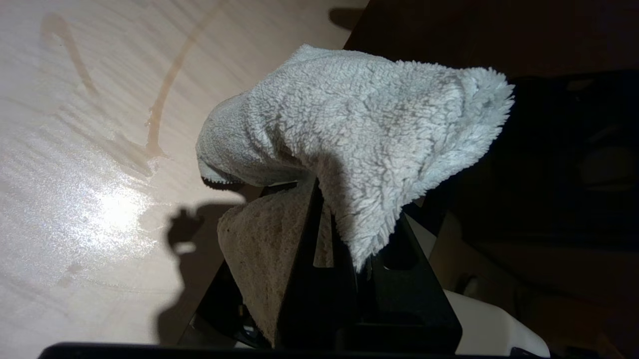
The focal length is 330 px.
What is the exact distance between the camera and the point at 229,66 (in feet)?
1.244

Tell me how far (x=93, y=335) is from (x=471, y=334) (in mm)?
315

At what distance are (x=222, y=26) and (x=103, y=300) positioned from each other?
1.035ft

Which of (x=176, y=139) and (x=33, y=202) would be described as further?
(x=176, y=139)

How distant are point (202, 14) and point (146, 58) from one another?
8.7 centimetres

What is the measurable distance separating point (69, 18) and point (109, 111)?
0.310ft

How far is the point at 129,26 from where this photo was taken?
13.07 inches

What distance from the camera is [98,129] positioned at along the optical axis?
30.7 cm

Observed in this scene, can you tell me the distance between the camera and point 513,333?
22.7 centimetres

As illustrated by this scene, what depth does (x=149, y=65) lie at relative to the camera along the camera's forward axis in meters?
0.337

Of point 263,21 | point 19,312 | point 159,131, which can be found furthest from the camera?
point 263,21

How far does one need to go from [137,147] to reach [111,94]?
56 millimetres

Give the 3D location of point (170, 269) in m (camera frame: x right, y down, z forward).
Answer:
(-0.147, 0.084, 0.321)

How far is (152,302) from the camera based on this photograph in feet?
1.013

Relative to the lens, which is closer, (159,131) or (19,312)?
(19,312)

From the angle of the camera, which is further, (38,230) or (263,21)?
(263,21)

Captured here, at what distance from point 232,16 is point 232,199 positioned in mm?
221

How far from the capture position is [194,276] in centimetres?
33.2

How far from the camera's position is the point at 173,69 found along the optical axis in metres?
0.348

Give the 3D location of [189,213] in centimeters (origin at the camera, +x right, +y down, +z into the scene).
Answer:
(-13.5, 3.1, 33.7)

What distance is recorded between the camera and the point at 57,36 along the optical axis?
0.988 ft

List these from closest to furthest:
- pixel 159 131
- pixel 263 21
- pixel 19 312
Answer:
pixel 19 312, pixel 159 131, pixel 263 21

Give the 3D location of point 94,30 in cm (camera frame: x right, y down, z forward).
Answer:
(-22.1, -15.1, 31.6)
